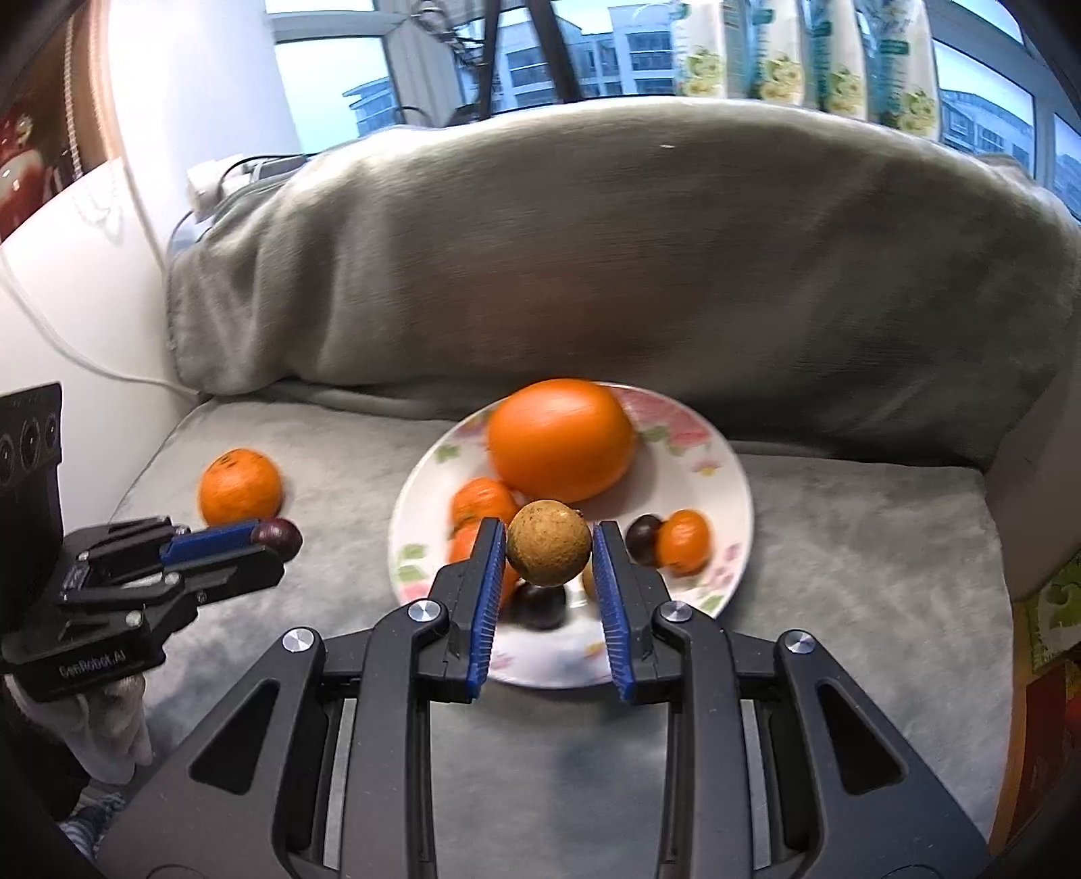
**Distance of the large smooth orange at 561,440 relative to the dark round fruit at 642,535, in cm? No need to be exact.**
6 centimetres

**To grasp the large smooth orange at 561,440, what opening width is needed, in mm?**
72 millimetres

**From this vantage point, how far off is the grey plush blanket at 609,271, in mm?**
195 millimetres

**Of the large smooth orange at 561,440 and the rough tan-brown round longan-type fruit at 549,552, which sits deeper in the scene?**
The large smooth orange

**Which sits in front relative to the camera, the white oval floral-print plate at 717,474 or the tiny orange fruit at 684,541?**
The tiny orange fruit

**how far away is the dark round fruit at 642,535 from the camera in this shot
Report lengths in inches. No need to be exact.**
7 inches

